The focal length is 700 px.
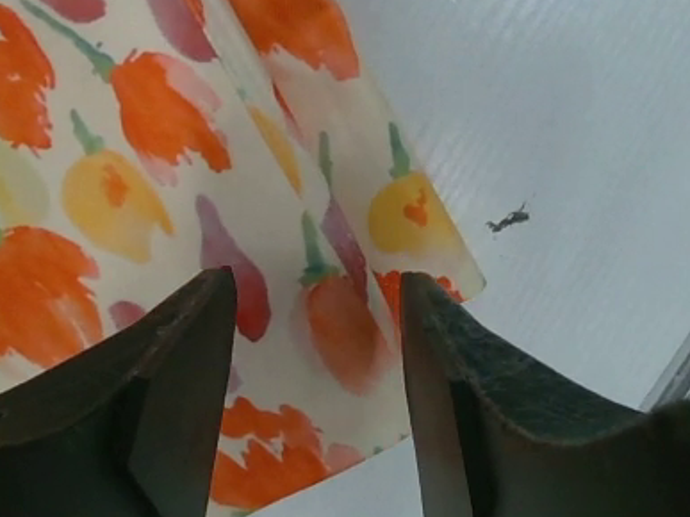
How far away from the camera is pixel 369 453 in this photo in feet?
0.693

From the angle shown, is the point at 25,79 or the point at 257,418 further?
the point at 257,418

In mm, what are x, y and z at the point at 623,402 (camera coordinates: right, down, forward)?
(88, 45, 224)

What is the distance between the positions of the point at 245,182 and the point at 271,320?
39 mm

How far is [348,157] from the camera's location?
0.608 feet

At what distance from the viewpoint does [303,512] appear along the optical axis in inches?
8.93

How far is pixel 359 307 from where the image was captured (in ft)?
0.642

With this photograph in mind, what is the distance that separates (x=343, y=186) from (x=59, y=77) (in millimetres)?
77

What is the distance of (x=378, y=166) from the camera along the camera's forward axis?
0.612 feet

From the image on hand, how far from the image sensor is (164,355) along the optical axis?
0.097 m

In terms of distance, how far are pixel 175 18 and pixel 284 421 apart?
0.373 ft

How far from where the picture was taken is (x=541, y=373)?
0.092m

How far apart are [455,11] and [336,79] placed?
0.119 ft

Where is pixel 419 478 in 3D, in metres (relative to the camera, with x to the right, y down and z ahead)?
(0.011, 0.032, 0.103)

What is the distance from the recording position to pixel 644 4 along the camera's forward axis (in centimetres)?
18.1

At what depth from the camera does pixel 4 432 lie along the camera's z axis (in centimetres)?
6.8

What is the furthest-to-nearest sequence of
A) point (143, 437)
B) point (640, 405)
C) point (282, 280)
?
point (640, 405), point (282, 280), point (143, 437)

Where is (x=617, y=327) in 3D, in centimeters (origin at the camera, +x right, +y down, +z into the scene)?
(8.3, 2.1, 21.4)

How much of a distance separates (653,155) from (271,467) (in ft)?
0.463

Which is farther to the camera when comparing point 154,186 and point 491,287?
point 491,287

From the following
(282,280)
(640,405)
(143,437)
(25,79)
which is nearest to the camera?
(143,437)

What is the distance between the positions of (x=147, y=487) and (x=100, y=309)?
11.2 centimetres

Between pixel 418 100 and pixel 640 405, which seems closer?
pixel 418 100
